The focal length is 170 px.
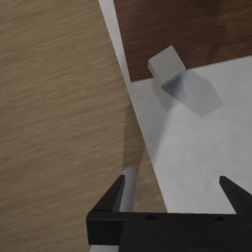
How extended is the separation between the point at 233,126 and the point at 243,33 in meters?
0.153

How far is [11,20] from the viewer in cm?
104.4

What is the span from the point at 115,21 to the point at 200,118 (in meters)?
0.212

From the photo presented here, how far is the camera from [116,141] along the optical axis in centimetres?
101.5

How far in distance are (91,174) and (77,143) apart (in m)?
0.201

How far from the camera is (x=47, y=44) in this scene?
1.028 m

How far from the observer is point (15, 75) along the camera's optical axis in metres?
1.060

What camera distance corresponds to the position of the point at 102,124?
1018mm

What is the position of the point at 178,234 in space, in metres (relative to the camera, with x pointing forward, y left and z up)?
(0.073, -0.022, -0.047)

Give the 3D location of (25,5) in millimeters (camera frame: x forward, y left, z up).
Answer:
(1030, 549, 667)

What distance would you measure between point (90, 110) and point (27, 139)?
404mm

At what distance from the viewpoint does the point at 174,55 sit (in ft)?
0.797

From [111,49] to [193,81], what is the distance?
81.5 centimetres

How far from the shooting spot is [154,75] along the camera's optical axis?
27.2 centimetres

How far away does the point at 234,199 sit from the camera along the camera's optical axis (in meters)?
0.108

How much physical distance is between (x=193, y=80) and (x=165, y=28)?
96 millimetres

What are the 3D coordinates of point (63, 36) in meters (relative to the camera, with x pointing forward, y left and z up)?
(1.016, 0.348, 0.498)

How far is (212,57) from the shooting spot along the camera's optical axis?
0.274m
